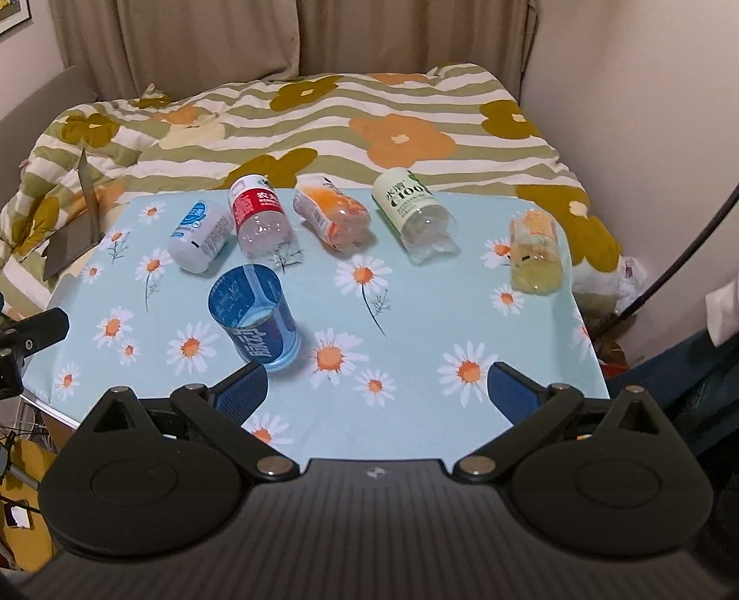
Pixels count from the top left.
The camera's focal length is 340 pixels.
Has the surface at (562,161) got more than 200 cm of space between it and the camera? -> No
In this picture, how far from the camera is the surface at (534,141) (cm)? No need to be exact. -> The surface at (534,141) is at a depth of 84 cm.
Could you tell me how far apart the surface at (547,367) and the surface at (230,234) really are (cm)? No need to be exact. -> The real-world distance between the surface at (547,367) and the surface at (230,234) is approximately 41 cm.
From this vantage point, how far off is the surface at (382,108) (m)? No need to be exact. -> The z-distance from the camera to the surface at (382,108) is 0.96 m.
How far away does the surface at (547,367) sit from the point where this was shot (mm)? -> From the viewpoint of this photo, the surface at (547,367) is 305 mm away.
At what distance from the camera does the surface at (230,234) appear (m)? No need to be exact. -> In this image, the depth of the surface at (230,234) is roughly 0.42 m.
